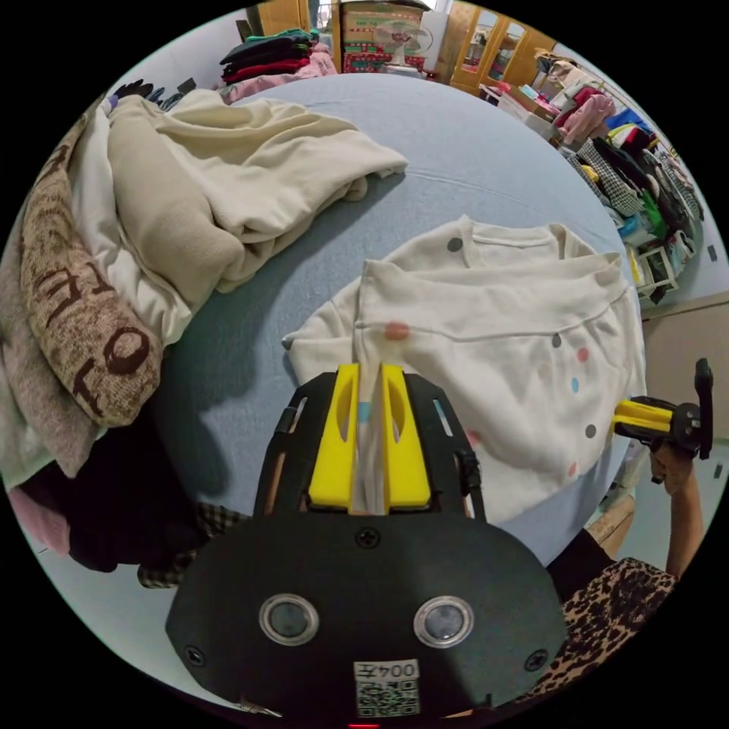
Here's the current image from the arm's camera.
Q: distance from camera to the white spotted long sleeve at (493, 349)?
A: I'd say 190 millimetres.
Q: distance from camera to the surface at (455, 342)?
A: I'd say 196 millimetres.
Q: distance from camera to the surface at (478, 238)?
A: I'd say 220 millimetres.
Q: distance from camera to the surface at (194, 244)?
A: I'd say 96 millimetres.
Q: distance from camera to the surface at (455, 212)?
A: I'd say 223 millimetres.
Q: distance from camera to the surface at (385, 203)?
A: I'd say 221 millimetres.
